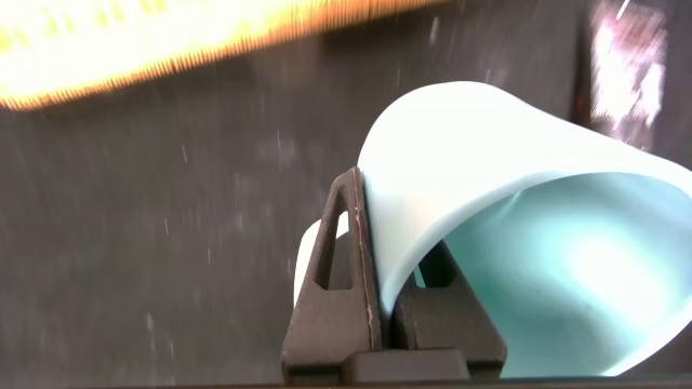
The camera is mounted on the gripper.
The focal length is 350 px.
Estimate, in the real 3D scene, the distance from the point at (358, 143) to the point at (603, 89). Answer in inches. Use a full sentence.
As the crow flies, the point at (358, 143) to the point at (603, 89) is 7.5 inches.

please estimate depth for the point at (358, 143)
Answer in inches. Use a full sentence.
Seen from the camera, the point at (358, 143) lies at a depth of 10.8 inches.

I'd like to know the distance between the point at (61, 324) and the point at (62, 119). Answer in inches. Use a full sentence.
The point at (61, 324) and the point at (62, 119) are 6.1 inches apart.

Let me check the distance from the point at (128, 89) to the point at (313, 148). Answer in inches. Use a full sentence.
distance from the point at (128, 89) to the point at (313, 148) is roughly 5.4 inches

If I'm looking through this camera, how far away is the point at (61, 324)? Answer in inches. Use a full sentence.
Seen from the camera, the point at (61, 324) lies at a depth of 10.4 inches.

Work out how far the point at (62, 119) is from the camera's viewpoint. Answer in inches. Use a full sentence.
From the lens, the point at (62, 119) is about 9.6 inches away.

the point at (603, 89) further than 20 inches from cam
no

